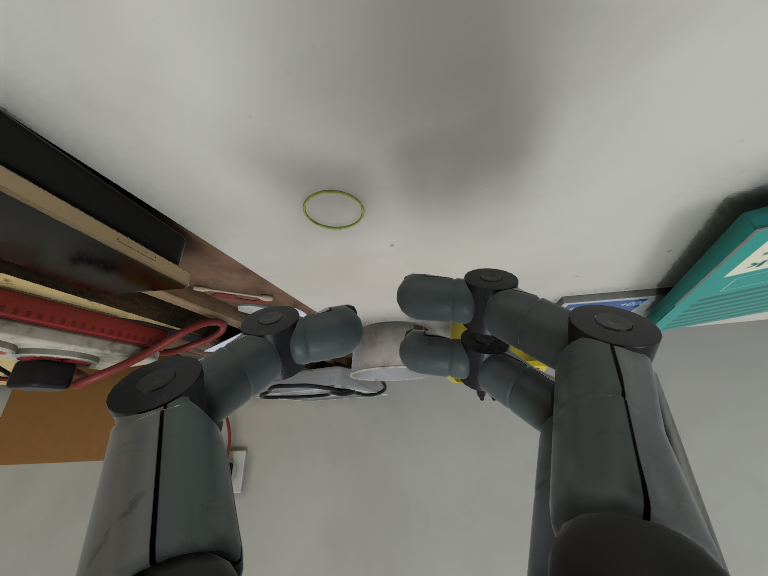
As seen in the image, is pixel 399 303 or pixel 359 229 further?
pixel 359 229

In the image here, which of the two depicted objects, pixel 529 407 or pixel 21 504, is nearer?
pixel 529 407

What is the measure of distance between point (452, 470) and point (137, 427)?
0.642m

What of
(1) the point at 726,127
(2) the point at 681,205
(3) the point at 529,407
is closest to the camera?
(3) the point at 529,407

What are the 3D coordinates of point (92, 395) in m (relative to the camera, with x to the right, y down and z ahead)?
(-0.305, 0.113, 0.328)

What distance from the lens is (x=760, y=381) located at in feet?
1.678

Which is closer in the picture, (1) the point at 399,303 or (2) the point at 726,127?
(1) the point at 399,303

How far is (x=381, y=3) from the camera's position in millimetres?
91

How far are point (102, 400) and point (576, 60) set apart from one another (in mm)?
465

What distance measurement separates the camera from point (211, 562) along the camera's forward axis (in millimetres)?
46

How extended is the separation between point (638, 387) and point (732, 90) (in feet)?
0.467

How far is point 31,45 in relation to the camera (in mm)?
98

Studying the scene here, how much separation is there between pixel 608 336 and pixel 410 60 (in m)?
0.103

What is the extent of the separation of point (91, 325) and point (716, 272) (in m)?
0.437

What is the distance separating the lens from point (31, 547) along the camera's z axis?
1.862 feet

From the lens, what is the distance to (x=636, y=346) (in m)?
0.063

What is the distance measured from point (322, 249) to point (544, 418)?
16.8cm

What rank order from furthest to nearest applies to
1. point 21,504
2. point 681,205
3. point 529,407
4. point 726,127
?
1. point 21,504
2. point 681,205
3. point 726,127
4. point 529,407

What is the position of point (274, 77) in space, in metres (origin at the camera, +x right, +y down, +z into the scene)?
(-0.038, -0.074, 0.109)

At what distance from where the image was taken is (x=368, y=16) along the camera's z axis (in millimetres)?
94

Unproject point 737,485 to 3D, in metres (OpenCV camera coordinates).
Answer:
(0.536, 0.299, 0.475)

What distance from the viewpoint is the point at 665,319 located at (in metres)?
0.303

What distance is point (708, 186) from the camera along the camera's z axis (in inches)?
6.66
